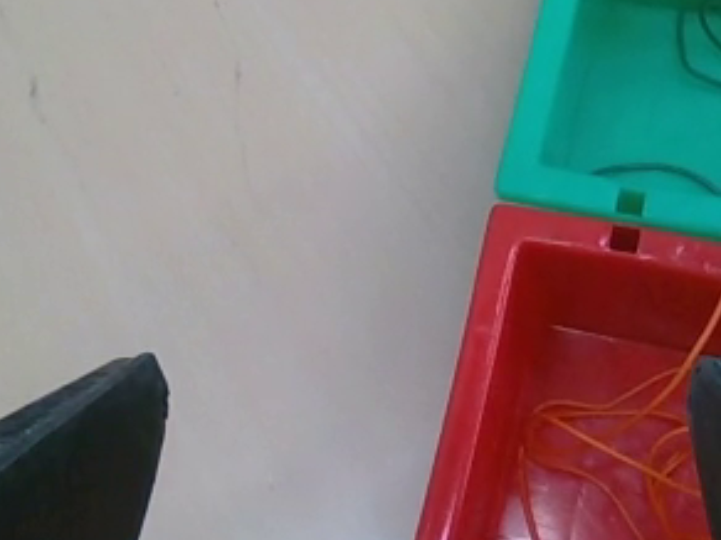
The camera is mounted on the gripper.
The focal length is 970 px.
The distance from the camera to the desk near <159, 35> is 369 mm.
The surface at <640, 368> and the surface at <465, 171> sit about 89 mm from each other.
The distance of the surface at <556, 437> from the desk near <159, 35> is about 208 mm.
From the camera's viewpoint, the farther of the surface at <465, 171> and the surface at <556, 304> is the surface at <465, 171>.
